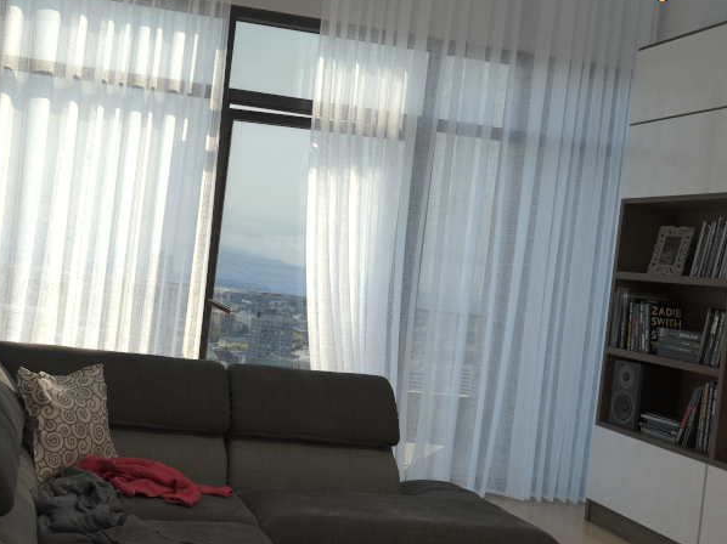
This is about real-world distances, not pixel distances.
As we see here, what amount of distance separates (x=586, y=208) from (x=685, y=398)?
3.82 ft

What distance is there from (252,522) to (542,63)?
358cm

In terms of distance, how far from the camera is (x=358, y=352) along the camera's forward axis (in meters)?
5.57

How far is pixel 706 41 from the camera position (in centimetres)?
515

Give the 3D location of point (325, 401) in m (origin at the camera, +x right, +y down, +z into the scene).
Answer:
(-0.14, 0.48, 4.02)

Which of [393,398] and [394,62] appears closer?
[393,398]

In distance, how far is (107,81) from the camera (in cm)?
533

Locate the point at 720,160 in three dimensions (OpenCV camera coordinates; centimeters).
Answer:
(159, -50, 495)

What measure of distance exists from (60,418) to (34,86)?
2.44 m

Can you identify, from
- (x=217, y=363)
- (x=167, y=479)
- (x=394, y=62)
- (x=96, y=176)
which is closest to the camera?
(x=167, y=479)

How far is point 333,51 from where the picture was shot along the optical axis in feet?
18.4

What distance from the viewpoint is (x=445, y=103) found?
5855 millimetres

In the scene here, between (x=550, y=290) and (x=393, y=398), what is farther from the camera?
(x=550, y=290)

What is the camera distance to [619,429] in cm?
555

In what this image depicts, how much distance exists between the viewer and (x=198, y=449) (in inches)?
150

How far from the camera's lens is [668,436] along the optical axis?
17.2 feet

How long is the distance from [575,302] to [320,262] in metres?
1.50

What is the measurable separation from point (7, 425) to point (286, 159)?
11.1ft

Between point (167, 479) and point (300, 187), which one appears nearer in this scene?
point (167, 479)

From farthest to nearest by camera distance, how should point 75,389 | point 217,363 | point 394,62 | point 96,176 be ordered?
point 394,62 > point 96,176 > point 217,363 > point 75,389

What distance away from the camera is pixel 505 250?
6051 millimetres

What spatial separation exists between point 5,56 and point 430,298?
2537 mm

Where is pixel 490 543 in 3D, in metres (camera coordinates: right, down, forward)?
(0.39, 0.84, 3.39)
